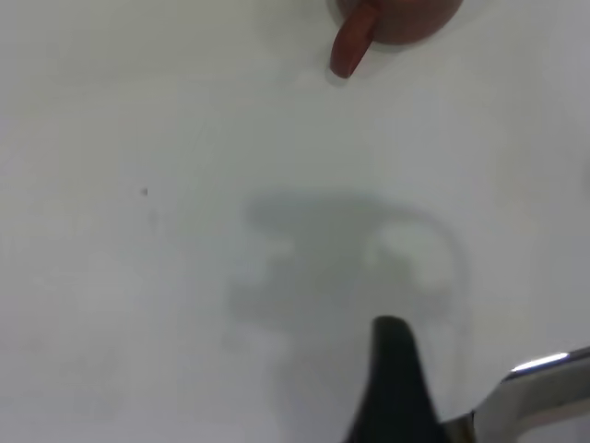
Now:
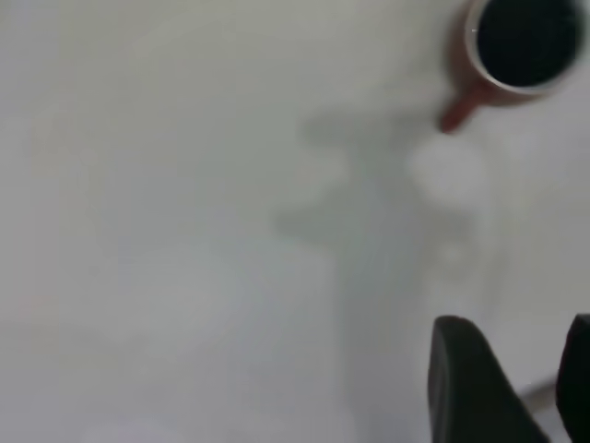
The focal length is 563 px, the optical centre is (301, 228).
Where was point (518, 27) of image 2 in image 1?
out of view
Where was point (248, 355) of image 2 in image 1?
[264, 233]
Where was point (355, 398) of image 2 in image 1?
[381, 312]
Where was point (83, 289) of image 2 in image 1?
[83, 109]
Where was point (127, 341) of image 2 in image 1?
[120, 186]
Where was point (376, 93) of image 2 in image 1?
out of view
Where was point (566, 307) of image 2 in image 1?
out of view
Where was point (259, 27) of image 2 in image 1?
out of view
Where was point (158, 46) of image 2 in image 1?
out of view
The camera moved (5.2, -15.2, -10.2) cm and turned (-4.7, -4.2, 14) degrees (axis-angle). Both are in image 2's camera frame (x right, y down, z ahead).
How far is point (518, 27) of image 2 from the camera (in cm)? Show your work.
Match in image 1: out of view, so can't triangulate
Depth by eye ≈ 40.6 cm
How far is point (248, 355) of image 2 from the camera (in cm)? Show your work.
Match in image 1: (264, 233)
Lens distortion: small
Without the rotation = (264, 233) rotated by (4.7, 4.2, -14) degrees = (302, 191)
Disparity in y = 191 − 355 = -164 px
Pixels from centre = 191 − 228 = -37 px
Depth = (focal length × move down − pixels from centre × move ahead) / disparity = (563 × (-15.2) − (-37) × (-10.2)) / (-164) = (-8557.6 − 377.4) / (-164) = -8935 / (-164) = 54.5 cm
